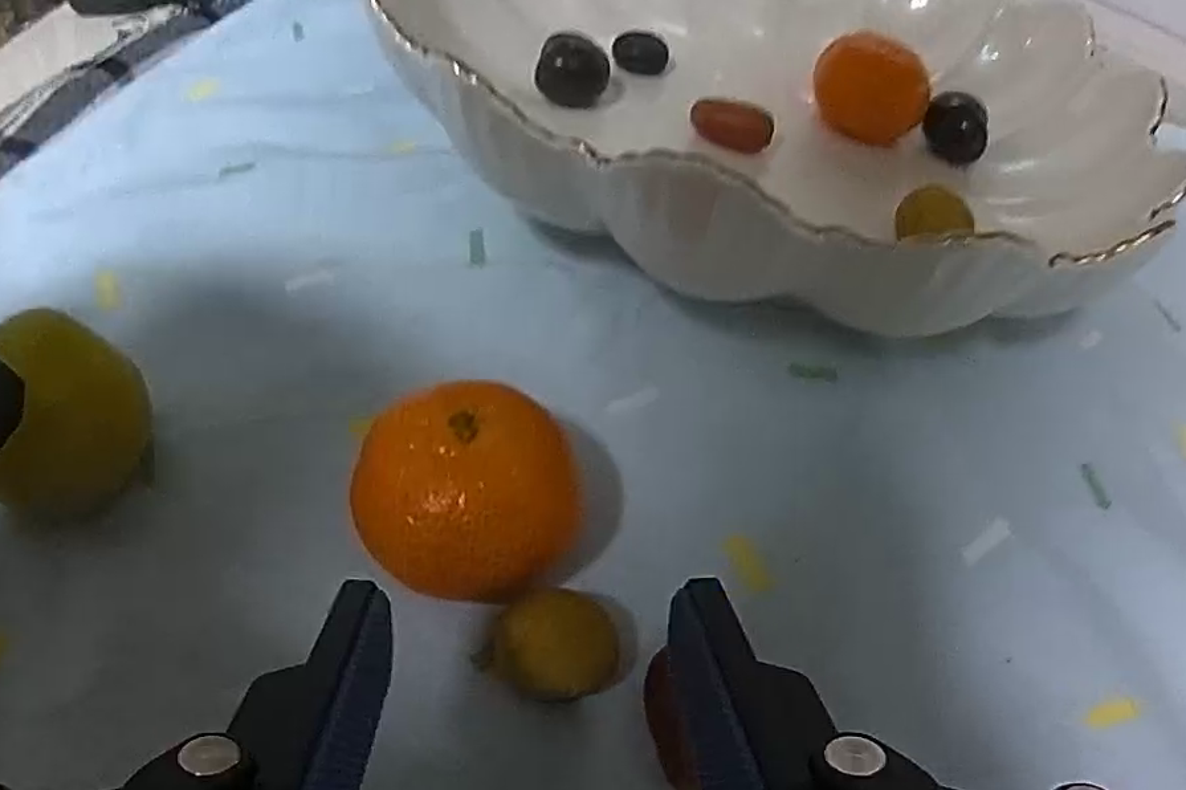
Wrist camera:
Question: Any idea how wide the large orange @ x=463, y=493 is? Answer in a sentence.
Answer: To fit around the large orange @ x=463, y=493, the fingers should spread 45 mm.

Question: Which is the more distant of the light blue cloth and the large orange @ x=463, y=493? Answer in a sentence.
Answer: Comparing how far the light blue cloth and the large orange @ x=463, y=493 are from the camera, the farther is the light blue cloth.

Question: Estimate, in the real 3D scene, the distance from the light blue cloth @ x=1111, y=541 to the small yellow fruit @ x=80, y=446. Answer in a sentence.
Answer: Measured in 3D, the distance from the light blue cloth @ x=1111, y=541 to the small yellow fruit @ x=80, y=446 is 252 mm.

